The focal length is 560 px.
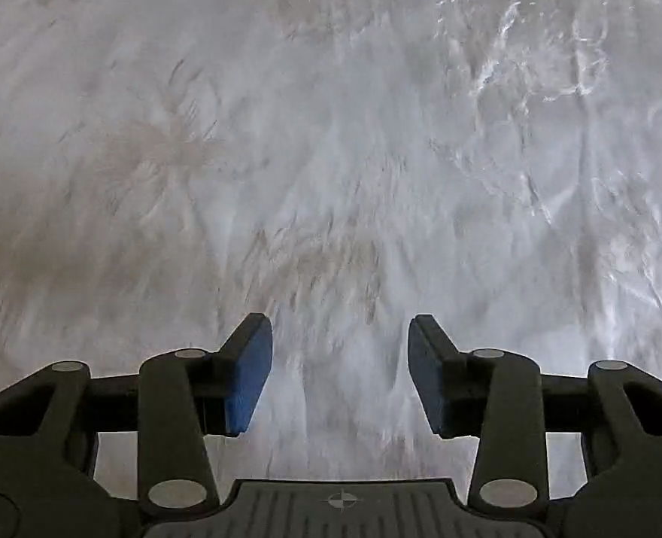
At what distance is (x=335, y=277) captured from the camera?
0.617 feet

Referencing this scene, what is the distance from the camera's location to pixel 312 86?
0.194 meters

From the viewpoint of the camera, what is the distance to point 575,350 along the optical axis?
196mm

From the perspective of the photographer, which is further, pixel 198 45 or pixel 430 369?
pixel 198 45

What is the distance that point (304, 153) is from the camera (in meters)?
0.191

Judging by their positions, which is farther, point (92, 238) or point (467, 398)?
point (92, 238)

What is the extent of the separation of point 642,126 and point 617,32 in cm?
4.6

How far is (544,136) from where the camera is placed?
203 millimetres

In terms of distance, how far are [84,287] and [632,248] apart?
0.206 meters

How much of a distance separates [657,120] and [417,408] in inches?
6.36

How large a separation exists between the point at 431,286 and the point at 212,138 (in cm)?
9.1

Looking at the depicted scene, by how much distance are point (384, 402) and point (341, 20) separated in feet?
0.461

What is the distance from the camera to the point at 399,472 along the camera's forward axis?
184 mm

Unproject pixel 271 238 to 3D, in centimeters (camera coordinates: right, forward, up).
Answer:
(-2.0, 18.6, 1.0)

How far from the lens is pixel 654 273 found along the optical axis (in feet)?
0.666

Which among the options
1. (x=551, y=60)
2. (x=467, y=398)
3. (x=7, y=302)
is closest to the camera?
(x=467, y=398)

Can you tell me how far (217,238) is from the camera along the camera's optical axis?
184mm

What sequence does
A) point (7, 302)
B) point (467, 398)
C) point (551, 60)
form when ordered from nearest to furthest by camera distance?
point (467, 398) < point (7, 302) < point (551, 60)

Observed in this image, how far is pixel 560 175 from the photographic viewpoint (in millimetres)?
202

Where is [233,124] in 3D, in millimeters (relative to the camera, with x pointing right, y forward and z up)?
(-34, 189, 50)

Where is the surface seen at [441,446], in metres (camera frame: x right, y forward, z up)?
(0.038, 0.187, -0.062)

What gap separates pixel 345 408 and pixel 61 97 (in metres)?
0.149
